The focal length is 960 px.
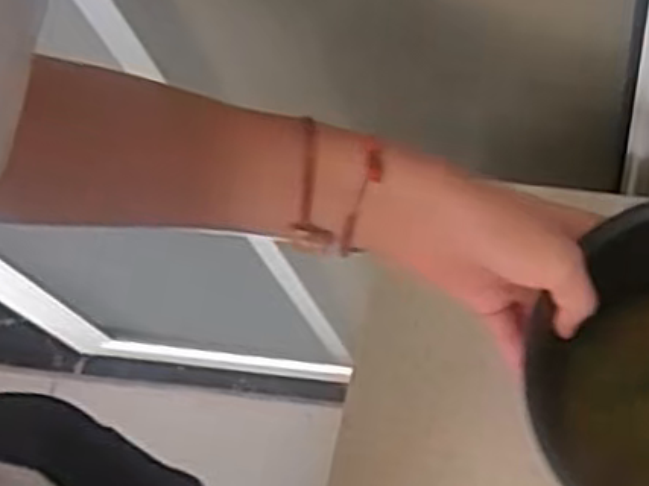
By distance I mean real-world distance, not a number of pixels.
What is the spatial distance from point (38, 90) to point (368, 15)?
0.797ft

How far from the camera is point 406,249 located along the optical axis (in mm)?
459

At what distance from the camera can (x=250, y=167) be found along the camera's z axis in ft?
1.46

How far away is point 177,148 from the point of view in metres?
0.44

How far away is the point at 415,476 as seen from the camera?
57.2 centimetres

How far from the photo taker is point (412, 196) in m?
0.45

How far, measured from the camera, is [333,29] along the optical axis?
0.63 m

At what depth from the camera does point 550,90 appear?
0.61 metres

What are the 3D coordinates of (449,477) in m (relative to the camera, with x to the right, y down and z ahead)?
(0.074, 0.135, 0.564)

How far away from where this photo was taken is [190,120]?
17.37 inches

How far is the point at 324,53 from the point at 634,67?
0.20 metres

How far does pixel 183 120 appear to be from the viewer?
44.1 cm

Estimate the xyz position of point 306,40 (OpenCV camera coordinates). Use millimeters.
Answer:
(-9, -133, 642)

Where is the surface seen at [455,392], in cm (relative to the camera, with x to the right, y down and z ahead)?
(7.9, 8.9, 57.7)
